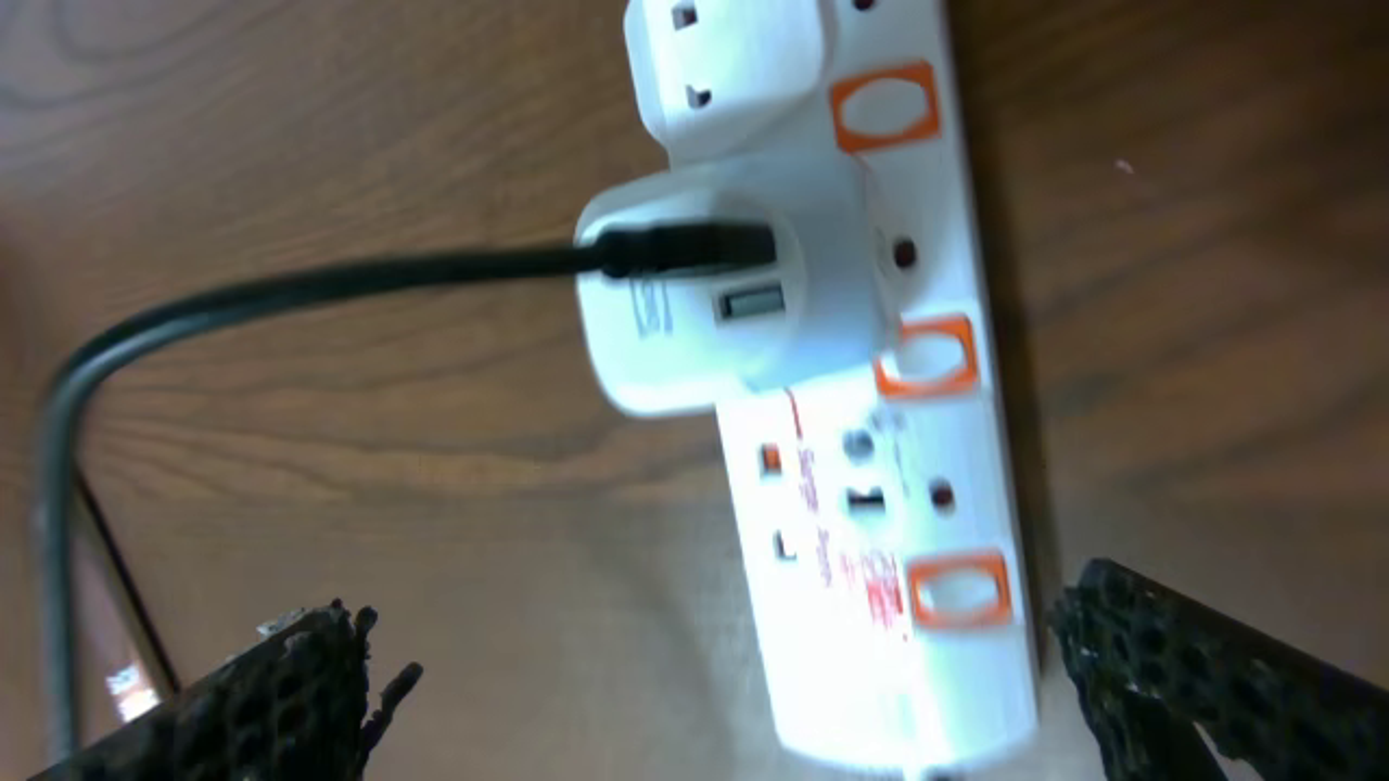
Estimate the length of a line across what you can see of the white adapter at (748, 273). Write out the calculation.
True span ≈ 6.6 cm
Edges: (585, 318), (882, 237)
Span in pixels = sqrt((882 - 585)^2 + (318 - 237)^2) = 308 px
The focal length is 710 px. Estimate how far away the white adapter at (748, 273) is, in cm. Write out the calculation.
Distance = focal length * true span / span in pixels = 710 * 6.6 / 308 = 15.2 cm
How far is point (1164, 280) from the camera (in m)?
0.157
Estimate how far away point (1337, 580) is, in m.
0.151
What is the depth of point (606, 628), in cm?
25.2
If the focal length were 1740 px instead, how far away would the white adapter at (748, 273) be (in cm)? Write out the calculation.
Distance = focal length * true span / span in pixels = 1740 * 6.6 / 308 = 37.3 cm
